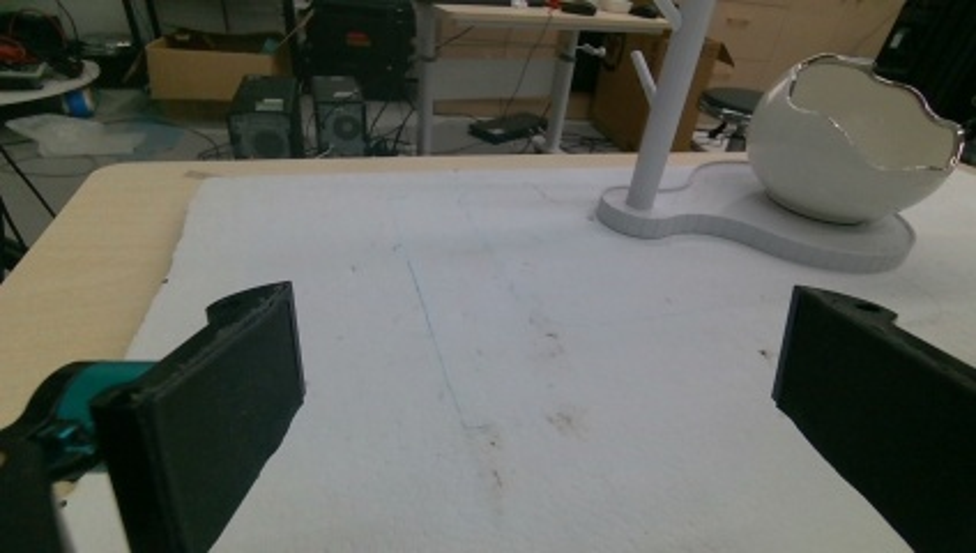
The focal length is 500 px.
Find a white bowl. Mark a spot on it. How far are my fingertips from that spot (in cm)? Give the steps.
Where the fingertips would meet: pixel (531, 309), depth: about 11.4 cm
White bowl: pixel (852, 148), depth: about 32.7 cm
Forward = object depth - fingertip depth = 32.7 - 11.4 = 21.3 cm
Right of the fingertips: about 23.0 cm
Down from the fingertips: about -9.2 cm
Straight-line distance = sqrt(forward^2 + right^2 + down^2) = sqrt(21.3^2 + 23.0^2 + (-9.2)^2) = 32.7 cm
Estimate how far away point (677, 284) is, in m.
0.312
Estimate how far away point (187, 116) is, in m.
2.246
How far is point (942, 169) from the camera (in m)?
0.327
